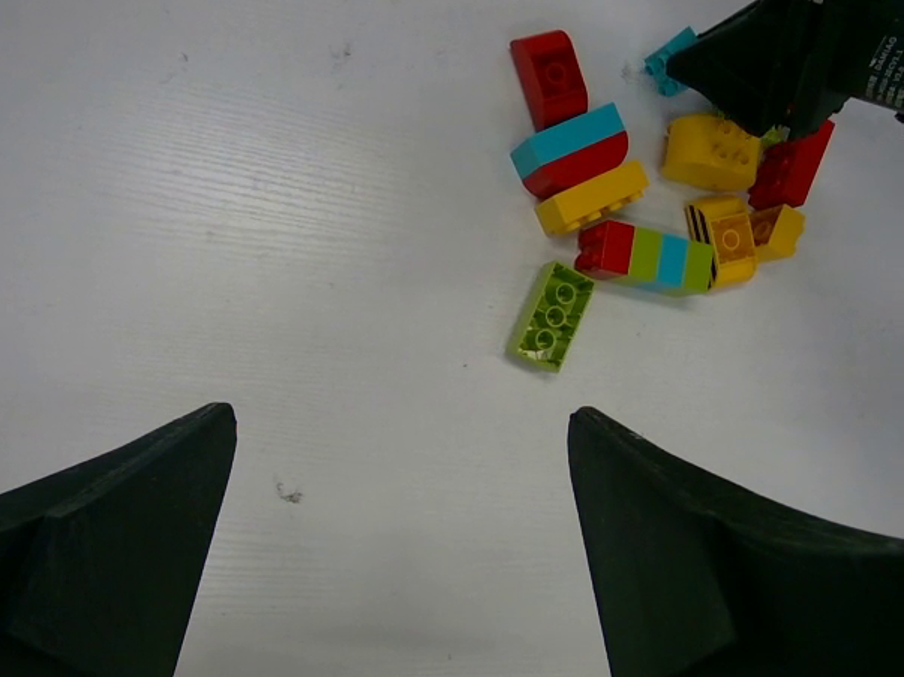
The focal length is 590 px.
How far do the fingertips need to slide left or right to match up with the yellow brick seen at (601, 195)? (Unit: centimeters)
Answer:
11.6 centimeters right
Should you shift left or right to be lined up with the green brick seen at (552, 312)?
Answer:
right
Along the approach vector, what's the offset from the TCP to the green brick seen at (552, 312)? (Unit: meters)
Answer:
about 0.170 meters
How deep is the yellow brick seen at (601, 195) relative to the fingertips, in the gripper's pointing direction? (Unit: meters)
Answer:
about 0.218 meters
